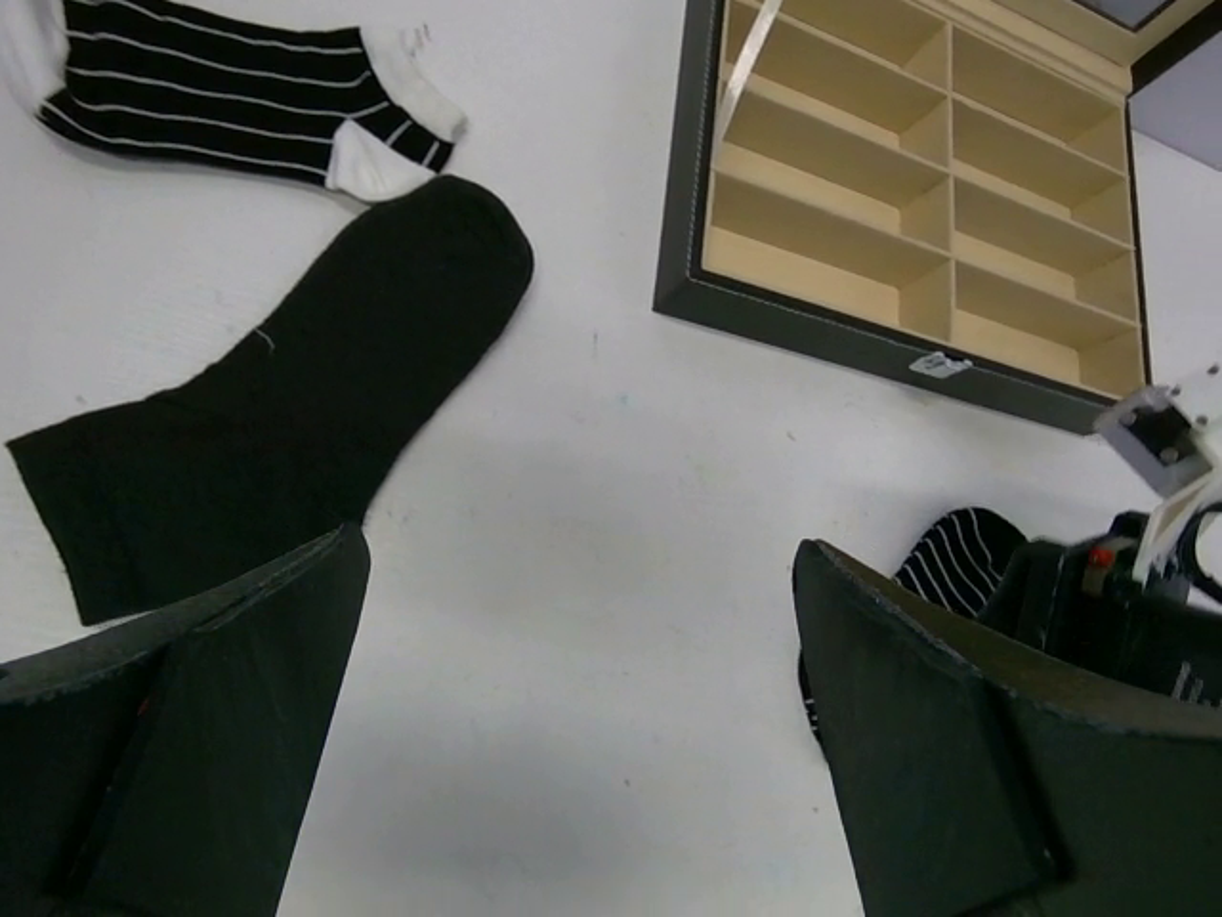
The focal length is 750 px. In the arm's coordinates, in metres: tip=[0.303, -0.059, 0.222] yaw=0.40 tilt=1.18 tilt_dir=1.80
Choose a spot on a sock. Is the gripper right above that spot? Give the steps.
Sock: pixel (172, 491)
Where the gripper would land: (421, 612)
Error right in the image ≈ -0.106 m
Error up in the image ≈ 0.045 m
Image right, in the arm's axes = (cos(yaw), sin(yaw)) = (cos(0.40), sin(0.40)) = (0.921, 0.389)
Image up, in the arm's axes = (-sin(yaw), cos(yaw)) = (-0.389, 0.921)
Move = error right * image right + error up * image up = -0.106 * (0.921, 0.389) + 0.045 * (-0.389, 0.921) = (-0.115, 0.000) m
Goal = tip + move = (0.303, -0.059) + (-0.115, 0.000) = (0.188, -0.059) m
Distance to move = sqrt((-0.115)^2 + 0.000^2) = 0.115 m
Lined up (within 0.02 m)? 0.115 >= 0.02, so no
